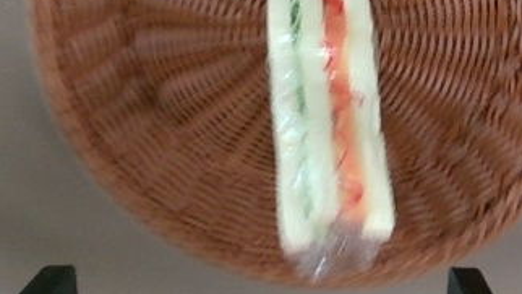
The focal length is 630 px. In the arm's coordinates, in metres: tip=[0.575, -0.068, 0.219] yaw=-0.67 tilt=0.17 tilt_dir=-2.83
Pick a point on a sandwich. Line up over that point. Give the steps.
Sandwich: at (329, 112)
Spot straight below the gripper: (311, 107)
Offset right in the image ≈ 0.009 m
Offset up in the image ≈ -0.002 m
Image right, in the arm's axes = (cos(yaw), sin(yaw)) = (cos(-0.67), sin(-0.67)) = (0.784, -0.621)
Image up, in the arm's axes = (-sin(yaw), cos(yaw)) = (0.621, 0.784)
Move = offset right × image right + offset up × image up = 0.009 × (0.784, -0.621) + (-0.002) × (0.621, 0.784) = (0.006, -0.007) m
Goal = tip + move = (0.575, -0.068) + (0.006, -0.007) = (0.581, -0.075) m
Length of the move = √(0.006² + (-0.007)²) = 0.009 m
Lined up before the move (within 0.02 m)? 0.009 < 0.02, so yes
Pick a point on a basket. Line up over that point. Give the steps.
Basket: at (117, 2)
Spot straight below the gripper: (311, 107)
Offset right in the image ≈ -0.116 m
Offset up in the image ≈ 0.033 m
Image right, in the arm's axes = (cos(yaw), sin(yaw)) = (cos(-0.67), sin(-0.67)) = (0.784, -0.621)
Image up, in the arm's axes = (-sin(yaw), cos(yaw)) = (0.621, 0.784)
Move = offset right × image right + offset up × image up = -0.116 × (0.784, -0.621) + 0.033 × (0.621, 0.784) = (-0.070, 0.098) m
Goal = tip + move = (0.575, -0.068) + (-0.070, 0.098) = (0.505, 0.030) m
Length of the move = √((-0.070)² + 0.098²) = 0.120 m
Lined up before the move (within 0.02 m)? 0.120 ≥ 0.02, so no
